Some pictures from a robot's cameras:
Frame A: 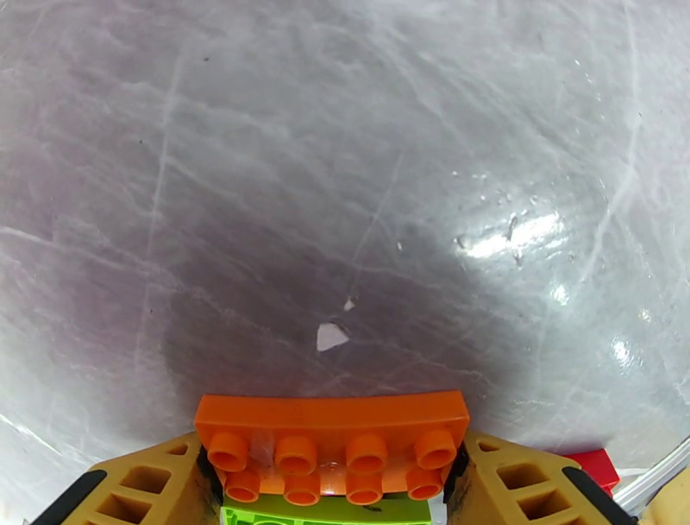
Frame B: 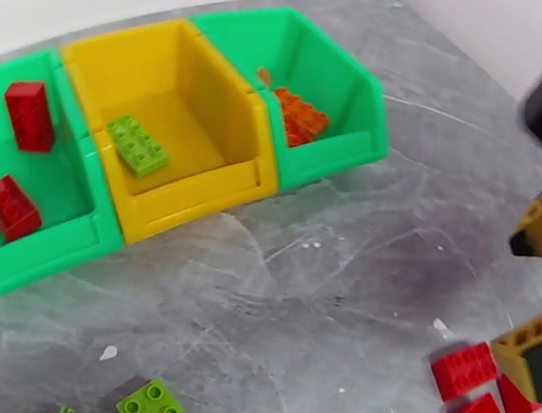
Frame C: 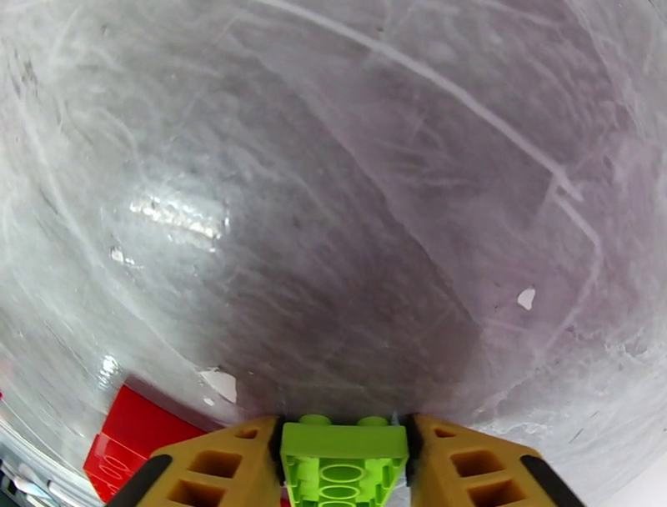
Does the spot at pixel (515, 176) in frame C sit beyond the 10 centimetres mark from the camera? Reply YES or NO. NO.
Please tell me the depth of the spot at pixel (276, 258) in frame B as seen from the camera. About 32.6 centimetres.
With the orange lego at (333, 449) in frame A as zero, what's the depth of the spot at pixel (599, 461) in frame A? About 2.2 centimetres.
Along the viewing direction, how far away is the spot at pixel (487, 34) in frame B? About 64.8 centimetres.
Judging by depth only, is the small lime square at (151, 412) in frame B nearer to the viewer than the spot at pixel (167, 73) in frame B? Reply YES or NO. YES.
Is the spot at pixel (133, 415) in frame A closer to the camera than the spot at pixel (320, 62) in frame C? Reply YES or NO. NO.
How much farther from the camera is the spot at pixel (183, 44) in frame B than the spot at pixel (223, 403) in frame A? 28.8 centimetres.
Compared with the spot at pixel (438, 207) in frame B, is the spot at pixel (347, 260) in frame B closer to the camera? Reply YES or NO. YES.
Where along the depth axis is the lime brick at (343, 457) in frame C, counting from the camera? About 7.6 centimetres.
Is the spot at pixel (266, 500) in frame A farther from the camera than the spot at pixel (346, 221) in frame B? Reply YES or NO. NO.
